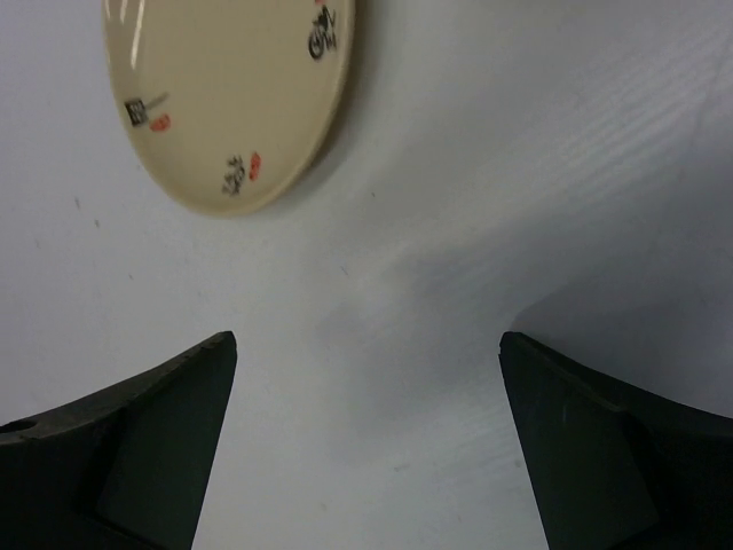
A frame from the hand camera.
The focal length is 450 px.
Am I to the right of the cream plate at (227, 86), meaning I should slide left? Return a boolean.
true
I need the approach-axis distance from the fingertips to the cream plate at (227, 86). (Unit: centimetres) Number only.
12.3
